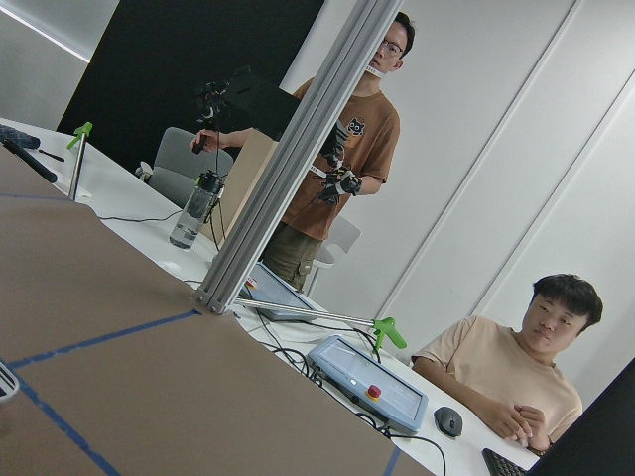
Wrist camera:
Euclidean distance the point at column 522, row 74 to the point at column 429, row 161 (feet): 2
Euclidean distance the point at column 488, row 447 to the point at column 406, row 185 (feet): 6
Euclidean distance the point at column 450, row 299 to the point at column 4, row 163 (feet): 7
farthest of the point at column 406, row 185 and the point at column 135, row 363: point at column 406, row 185
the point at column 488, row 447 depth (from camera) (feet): 4
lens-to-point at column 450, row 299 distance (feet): 8
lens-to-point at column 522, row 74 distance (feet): 8
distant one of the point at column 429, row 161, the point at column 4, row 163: point at column 429, row 161
